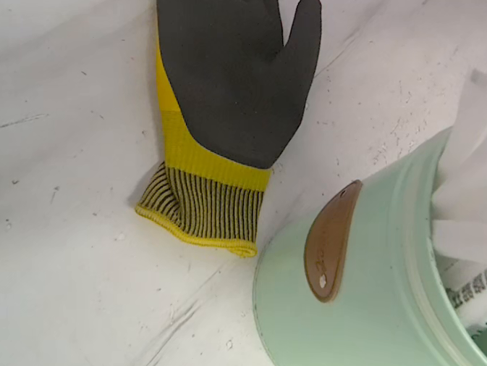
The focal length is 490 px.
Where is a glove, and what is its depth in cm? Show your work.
Position in the image: (233, 77)
Edges: (156, 72), (310, 87)
Size in the image = sqrt((310 - 156)^2 + (87 - 72)^2) = 155 px
True size ≈ 10.1 cm
Depth = focal length * true size / size in the image = 490 * 10.1 / 155 = 31.9 cm
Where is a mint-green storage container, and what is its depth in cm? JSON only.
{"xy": [378, 343], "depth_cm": 19.7}
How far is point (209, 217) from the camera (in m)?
0.287
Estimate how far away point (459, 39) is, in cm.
47.7
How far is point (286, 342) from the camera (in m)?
0.262
